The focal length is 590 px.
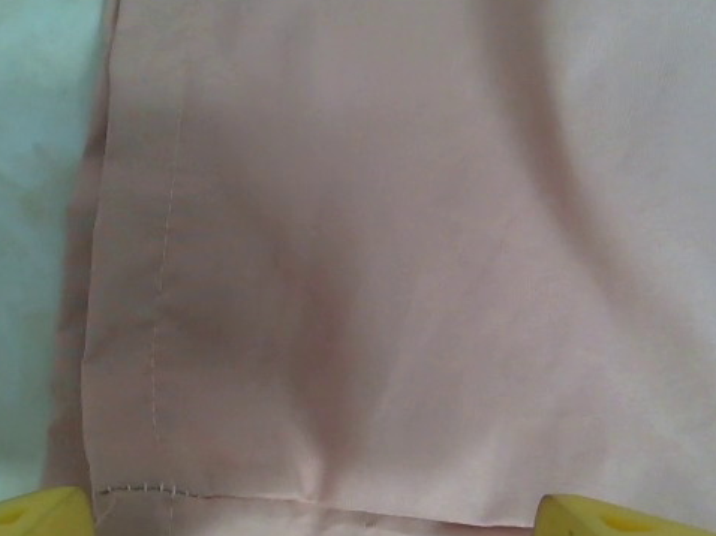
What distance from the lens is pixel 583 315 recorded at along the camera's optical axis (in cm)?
18.7

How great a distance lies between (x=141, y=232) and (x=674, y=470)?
182mm

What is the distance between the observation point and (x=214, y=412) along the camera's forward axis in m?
0.144

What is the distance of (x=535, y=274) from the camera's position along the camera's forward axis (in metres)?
0.181

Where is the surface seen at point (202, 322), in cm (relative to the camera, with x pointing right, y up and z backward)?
(-3.9, -1.4, -14.5)

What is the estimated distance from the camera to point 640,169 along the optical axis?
198mm

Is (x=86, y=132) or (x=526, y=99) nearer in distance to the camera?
(x=86, y=132)

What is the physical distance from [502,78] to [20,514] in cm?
16.5

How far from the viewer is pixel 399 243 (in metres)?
0.166

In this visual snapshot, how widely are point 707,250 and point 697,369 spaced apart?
1.57 inches

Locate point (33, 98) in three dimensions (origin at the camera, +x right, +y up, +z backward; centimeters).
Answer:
(-7.6, 4.0, -13.5)

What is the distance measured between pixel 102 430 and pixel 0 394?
24mm

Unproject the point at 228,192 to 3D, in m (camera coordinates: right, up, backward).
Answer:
(-0.033, 0.019, -0.150)

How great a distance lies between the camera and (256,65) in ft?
0.507

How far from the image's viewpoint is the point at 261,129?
0.154 m

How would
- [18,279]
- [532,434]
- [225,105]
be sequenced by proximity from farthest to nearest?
[532,434], [225,105], [18,279]

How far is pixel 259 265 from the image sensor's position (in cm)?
15.1

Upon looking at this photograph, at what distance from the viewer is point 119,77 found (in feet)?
0.466

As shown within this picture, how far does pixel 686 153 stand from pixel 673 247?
0.032 m

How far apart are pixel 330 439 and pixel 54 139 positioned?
0.333 feet

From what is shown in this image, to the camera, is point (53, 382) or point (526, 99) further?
point (526, 99)

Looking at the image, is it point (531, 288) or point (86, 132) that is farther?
point (531, 288)

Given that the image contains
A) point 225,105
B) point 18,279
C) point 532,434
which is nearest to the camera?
point 18,279
